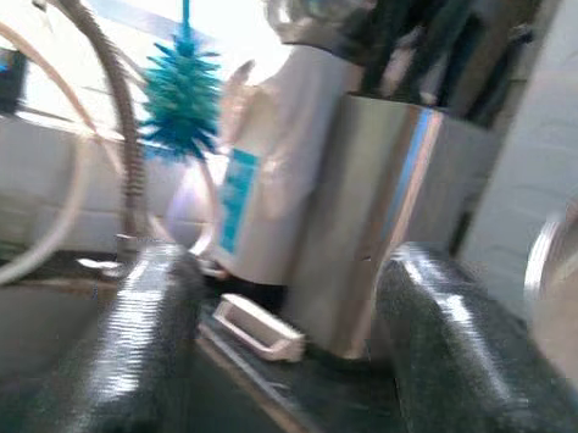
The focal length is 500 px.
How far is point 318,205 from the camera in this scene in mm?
454

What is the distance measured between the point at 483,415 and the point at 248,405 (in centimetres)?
32.3

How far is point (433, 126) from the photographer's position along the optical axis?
40.5 centimetres

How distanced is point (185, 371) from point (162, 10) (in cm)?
51.1

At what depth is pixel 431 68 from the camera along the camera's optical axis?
0.416 meters

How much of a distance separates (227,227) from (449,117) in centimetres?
23.4

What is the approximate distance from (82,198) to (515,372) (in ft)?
1.515

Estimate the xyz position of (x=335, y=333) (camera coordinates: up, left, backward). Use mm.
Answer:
(-102, -41, -422)

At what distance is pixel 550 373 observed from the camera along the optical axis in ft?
0.209

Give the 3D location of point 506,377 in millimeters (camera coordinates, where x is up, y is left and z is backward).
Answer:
(-20, -27, -62)

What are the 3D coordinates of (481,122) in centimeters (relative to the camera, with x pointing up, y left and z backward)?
(8.3, -16.9, -44.3)

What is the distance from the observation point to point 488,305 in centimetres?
7.5

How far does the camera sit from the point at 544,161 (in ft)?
2.007

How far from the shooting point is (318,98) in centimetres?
45.2

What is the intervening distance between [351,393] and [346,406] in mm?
24

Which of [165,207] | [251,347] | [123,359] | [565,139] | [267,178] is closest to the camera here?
[123,359]

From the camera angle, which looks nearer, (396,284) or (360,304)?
(396,284)

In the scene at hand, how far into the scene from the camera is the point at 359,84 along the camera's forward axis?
448 millimetres

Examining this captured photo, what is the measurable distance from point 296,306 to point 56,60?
29.5 cm

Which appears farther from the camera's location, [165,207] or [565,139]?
[565,139]

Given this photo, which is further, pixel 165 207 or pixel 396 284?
pixel 165 207

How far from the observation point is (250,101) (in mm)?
473

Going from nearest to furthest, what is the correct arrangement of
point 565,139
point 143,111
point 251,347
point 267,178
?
point 143,111, point 251,347, point 267,178, point 565,139
